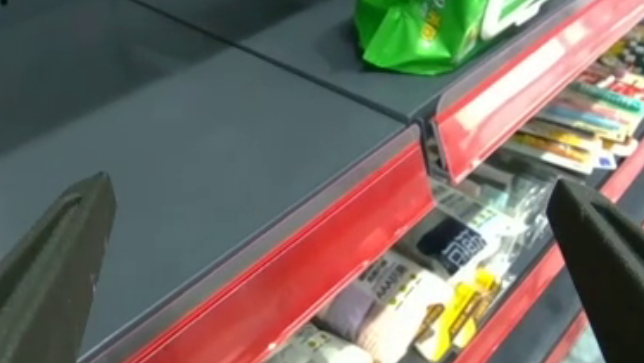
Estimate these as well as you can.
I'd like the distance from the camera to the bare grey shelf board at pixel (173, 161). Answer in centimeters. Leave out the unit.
28.7
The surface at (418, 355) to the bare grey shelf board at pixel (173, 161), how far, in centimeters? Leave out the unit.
48.4
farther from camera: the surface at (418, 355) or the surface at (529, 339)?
surface at (529, 339)
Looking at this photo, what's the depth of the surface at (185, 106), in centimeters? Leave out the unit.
32.8
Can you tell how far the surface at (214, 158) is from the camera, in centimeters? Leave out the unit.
28.8
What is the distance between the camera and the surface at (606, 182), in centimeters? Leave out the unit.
91.5
